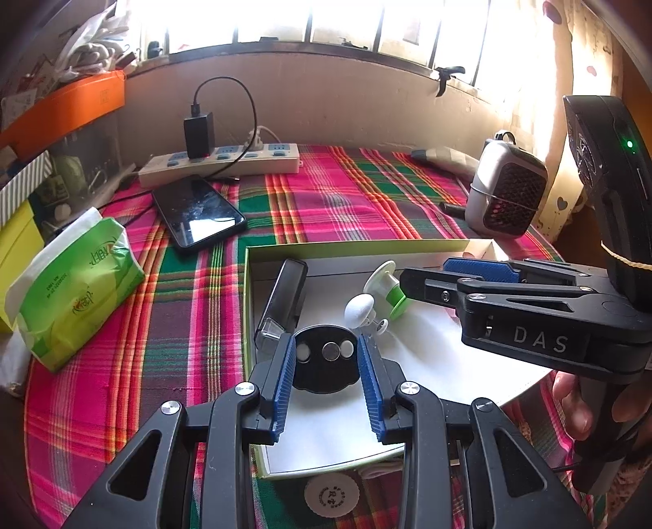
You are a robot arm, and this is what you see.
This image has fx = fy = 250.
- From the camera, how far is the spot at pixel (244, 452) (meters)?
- 0.056 meters, roughly.
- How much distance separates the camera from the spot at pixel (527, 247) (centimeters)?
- Somewhere near 30.5 centimeters.
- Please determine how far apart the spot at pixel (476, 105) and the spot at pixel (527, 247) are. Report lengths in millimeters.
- Approximately 419 millimeters.
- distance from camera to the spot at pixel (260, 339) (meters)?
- Estimated at 0.140 meters.
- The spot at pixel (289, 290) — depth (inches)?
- That's 6.3 inches.
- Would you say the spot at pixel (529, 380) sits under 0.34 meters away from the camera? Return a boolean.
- True
